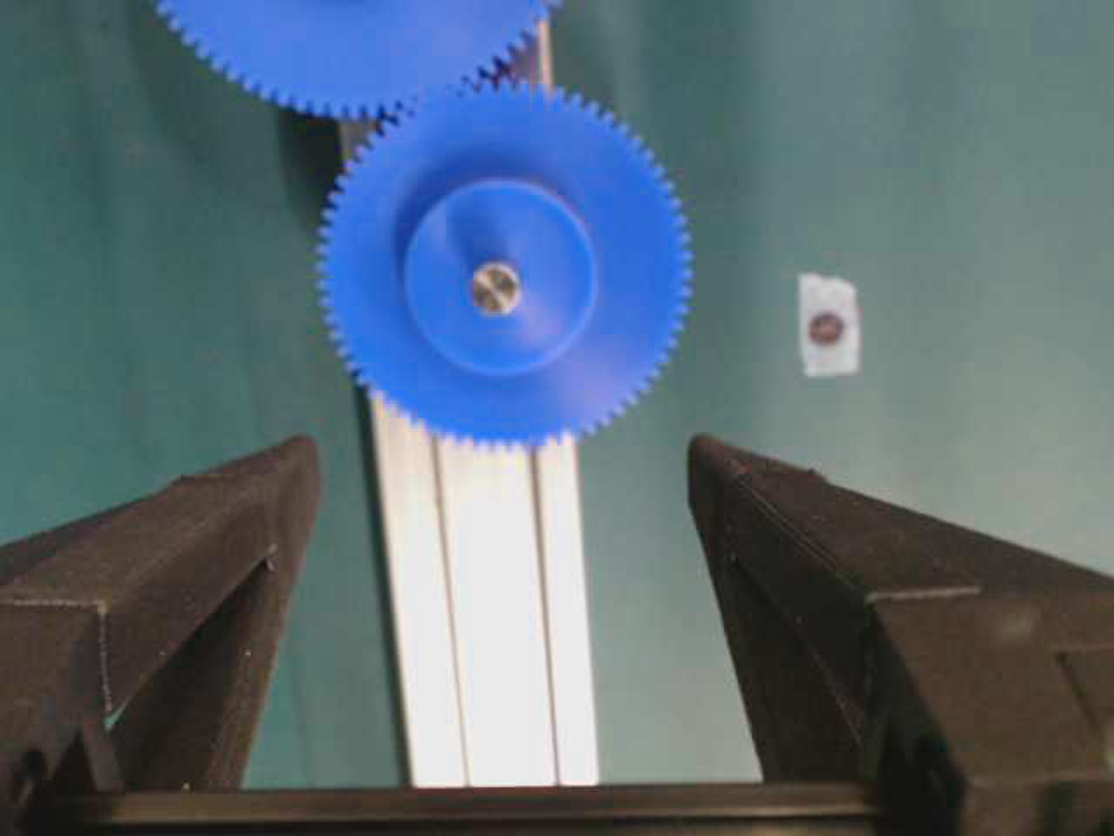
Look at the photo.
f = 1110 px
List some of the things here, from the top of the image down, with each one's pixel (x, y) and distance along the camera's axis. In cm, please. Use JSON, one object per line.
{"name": "blue plastic gear", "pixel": [348, 58], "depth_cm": 29.1}
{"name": "blue plastic gear", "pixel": [507, 265], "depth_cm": 28.7}
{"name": "white tape piece", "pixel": [831, 321], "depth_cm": 35.6}

